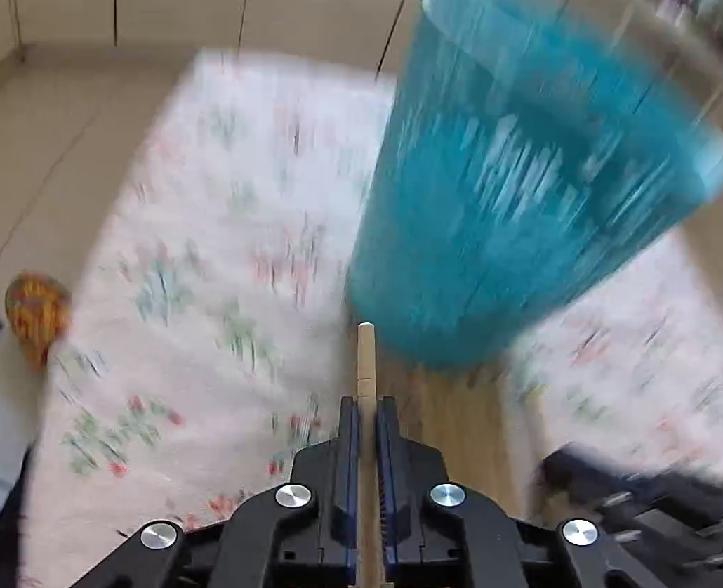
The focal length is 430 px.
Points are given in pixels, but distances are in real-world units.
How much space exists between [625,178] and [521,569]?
0.099 metres

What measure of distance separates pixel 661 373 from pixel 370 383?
0.875 feet

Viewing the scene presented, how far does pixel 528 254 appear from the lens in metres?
0.135

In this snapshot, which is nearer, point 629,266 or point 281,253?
point 281,253

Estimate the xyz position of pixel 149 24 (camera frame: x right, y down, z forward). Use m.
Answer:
(-0.563, -0.721, 0.889)

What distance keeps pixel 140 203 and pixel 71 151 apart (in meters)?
0.825

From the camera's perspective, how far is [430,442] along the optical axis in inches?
7.82

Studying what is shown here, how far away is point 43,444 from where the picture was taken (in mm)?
142

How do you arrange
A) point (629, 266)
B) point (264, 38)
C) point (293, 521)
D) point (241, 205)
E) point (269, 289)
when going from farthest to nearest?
point (264, 38), point (629, 266), point (241, 205), point (269, 289), point (293, 521)

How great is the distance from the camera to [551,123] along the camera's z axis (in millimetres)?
97

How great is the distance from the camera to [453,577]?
2.50 inches

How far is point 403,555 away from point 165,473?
0.131 metres

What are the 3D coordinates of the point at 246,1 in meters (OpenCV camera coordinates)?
(-0.282, -0.723, 0.865)

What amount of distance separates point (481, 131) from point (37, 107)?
4.047ft

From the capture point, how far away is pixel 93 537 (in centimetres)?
12.9

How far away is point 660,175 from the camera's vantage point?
95 mm

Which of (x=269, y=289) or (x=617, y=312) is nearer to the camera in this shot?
(x=269, y=289)

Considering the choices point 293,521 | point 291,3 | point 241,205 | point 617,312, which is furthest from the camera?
point 291,3

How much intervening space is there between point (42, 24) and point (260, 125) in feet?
3.964

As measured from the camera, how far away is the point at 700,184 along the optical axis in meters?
0.097

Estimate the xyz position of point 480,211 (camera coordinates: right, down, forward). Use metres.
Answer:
(0.037, -0.026, 0.131)

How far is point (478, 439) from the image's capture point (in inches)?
8.11

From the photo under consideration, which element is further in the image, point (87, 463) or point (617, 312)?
point (617, 312)
